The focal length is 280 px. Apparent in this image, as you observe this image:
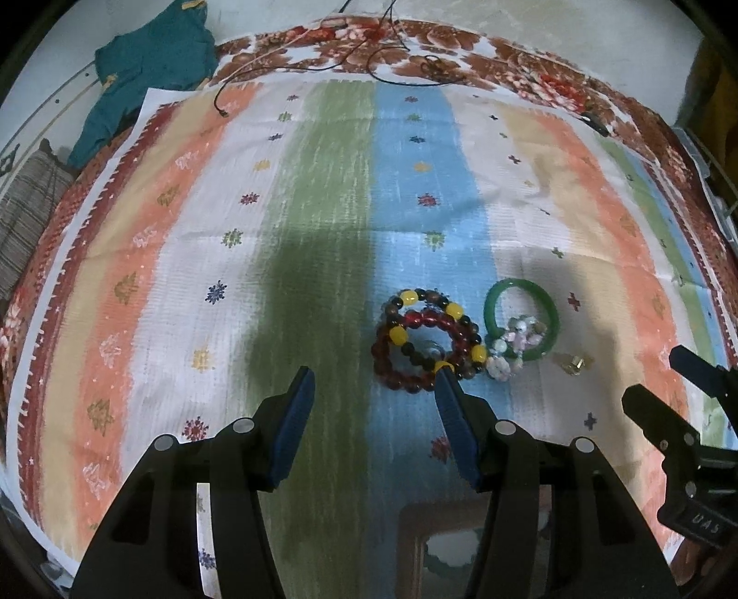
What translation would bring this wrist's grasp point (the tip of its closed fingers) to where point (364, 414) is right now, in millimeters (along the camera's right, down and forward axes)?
(-6, 43, 57)

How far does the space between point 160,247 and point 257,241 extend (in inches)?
4.78

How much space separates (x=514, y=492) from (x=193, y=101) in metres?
0.696

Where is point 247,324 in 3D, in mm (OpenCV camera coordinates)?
(-100, 16, 208)

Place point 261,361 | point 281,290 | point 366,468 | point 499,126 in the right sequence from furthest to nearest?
point 499,126 → point 281,290 → point 261,361 → point 366,468

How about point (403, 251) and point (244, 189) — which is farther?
point (244, 189)

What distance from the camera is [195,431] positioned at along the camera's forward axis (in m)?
0.168

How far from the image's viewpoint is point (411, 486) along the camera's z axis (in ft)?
0.550

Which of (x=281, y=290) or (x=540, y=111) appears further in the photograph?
(x=540, y=111)

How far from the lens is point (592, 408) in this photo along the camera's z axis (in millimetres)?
189

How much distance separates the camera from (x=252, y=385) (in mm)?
188

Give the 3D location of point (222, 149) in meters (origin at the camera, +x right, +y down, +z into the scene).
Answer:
(-0.209, -0.214, 0.308)

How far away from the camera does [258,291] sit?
221 mm

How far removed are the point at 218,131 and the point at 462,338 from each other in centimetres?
44.1

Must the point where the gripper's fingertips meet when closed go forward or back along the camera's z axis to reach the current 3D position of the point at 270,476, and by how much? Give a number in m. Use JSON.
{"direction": "back", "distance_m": 0.069}

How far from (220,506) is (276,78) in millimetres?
636

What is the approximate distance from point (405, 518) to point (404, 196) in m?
0.289

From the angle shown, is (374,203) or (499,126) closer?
(374,203)

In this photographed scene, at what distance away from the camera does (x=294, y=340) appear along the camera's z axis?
0.206 metres

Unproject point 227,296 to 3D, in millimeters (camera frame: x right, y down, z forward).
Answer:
(-124, -7, 217)

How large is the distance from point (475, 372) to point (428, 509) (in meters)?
0.110

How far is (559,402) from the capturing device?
0.193 metres

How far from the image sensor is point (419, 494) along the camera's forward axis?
16.6 centimetres

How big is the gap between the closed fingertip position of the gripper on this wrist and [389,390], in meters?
0.072

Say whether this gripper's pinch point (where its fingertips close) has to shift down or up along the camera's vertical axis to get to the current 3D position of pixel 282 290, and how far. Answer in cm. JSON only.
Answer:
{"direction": "up", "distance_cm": 4.6}

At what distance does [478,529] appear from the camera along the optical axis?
5.92 inches

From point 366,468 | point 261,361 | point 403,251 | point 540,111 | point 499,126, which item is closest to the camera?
point 366,468
